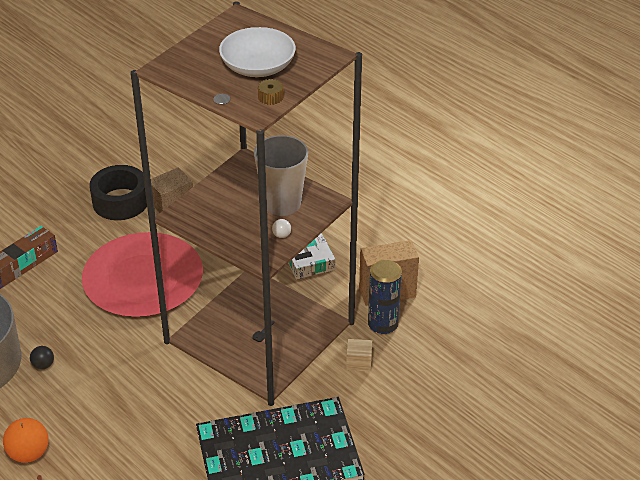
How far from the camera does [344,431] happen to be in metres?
1.944

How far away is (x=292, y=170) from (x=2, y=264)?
63.7 centimetres

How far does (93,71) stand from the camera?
2.688 metres

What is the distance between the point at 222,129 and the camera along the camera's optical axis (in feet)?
8.321

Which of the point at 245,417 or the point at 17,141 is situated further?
the point at 17,141

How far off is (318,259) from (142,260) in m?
0.323

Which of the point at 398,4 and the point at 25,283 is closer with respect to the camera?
the point at 25,283

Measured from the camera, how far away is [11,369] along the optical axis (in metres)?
2.029

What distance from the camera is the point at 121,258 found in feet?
7.361

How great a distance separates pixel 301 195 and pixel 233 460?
424 millimetres

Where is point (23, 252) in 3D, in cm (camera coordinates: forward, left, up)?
(220.1, 53.1, -2.2)

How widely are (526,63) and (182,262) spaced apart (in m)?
0.956

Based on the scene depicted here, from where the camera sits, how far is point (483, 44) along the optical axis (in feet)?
9.078

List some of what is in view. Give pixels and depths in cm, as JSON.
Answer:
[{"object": "bowl", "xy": [257, 51], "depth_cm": 175.2}, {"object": "box", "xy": [313, 259], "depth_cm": 221.1}]

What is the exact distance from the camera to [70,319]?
2139 millimetres

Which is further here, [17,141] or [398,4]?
[398,4]

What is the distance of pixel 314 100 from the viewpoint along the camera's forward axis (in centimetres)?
261.0

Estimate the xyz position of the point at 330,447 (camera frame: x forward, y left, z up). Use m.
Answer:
(1.920, -0.016, -0.324)
